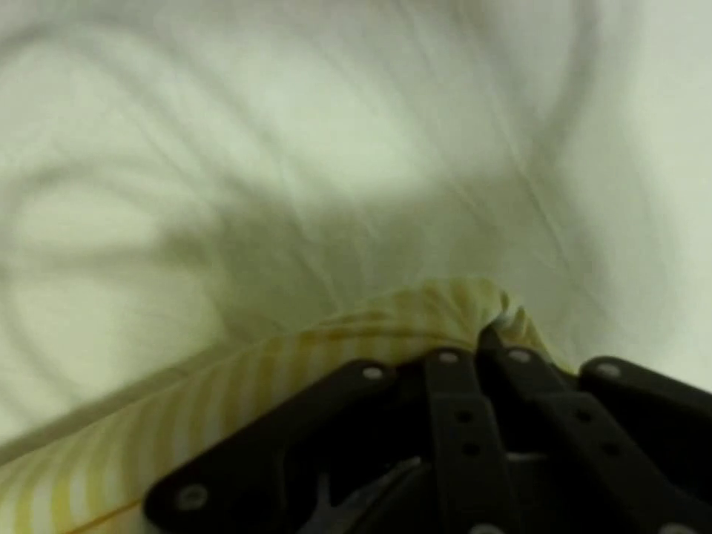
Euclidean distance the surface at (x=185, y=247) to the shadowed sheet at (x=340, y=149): 8.3 cm
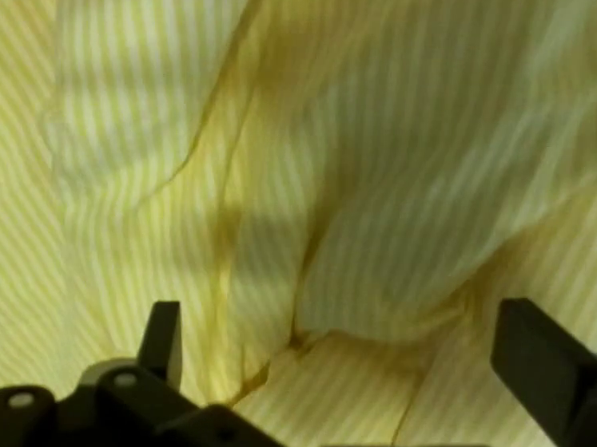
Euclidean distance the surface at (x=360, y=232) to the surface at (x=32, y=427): 20.0 cm
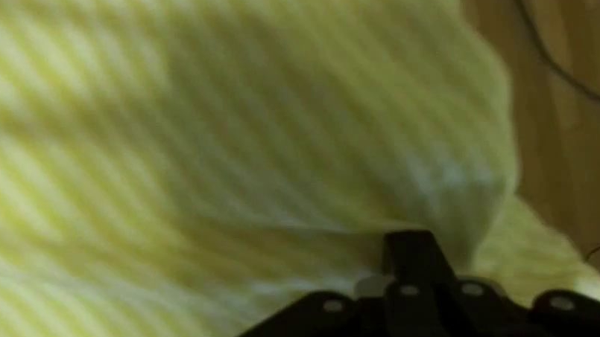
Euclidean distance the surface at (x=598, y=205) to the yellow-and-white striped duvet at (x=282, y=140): 132.4 cm
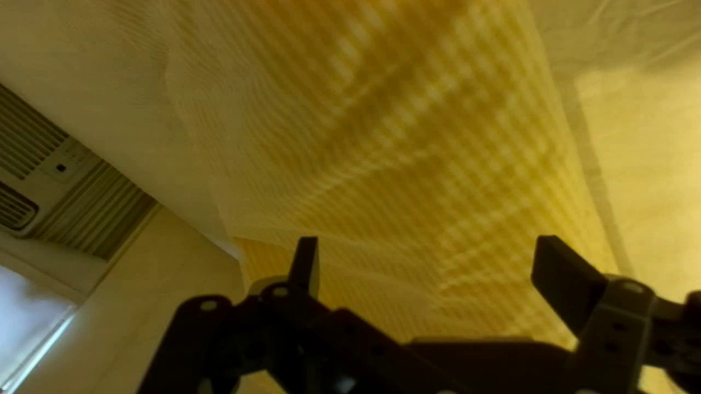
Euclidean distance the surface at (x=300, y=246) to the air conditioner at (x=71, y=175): 92.4 cm
